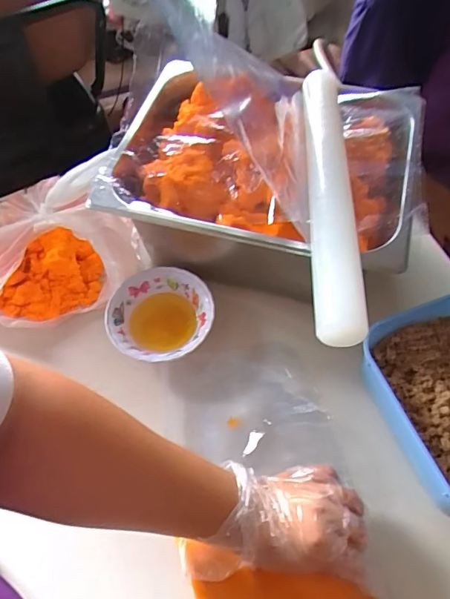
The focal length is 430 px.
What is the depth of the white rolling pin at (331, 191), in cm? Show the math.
Edge pixels: (317, 69), (344, 347)
True size ≈ 27.0 cm
Size in the image = √((344 − 317)² + (347 − 69)²) = 279 px
Depth = focal length × true size ÷ size in the image = 430 × 27.0 ÷ 279 = 41.6 cm
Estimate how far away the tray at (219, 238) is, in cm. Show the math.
Edge pixels: (99, 171), (414, 211)
True size ≈ 34.4 cm
Size in the image = √((414 − 99)² + (211 − 171)²) = 318 px
Depth = focal length × true size ÷ size in the image = 430 × 34.4 ÷ 318 = 46.5 cm
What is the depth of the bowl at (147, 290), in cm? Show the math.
Edge pixels: (104, 314), (215, 314)
True size ≈ 13.1 cm
Size in the image = 215 − 104 = 111 px
Depth = focal length × true size ÷ size in the image = 430 × 13.1 ÷ 111 = 50.7 cm
